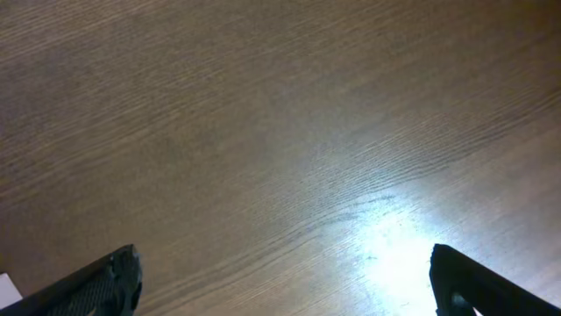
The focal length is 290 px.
point <472, 107> z-depth	13.0 inches
point <88, 185> distance from lens	10.1 inches
point <236, 243> depth estimate	11.6 inches
sensor-to-point <493, 173> distance	13.8 inches
point <93, 240> camera range	10.4 inches
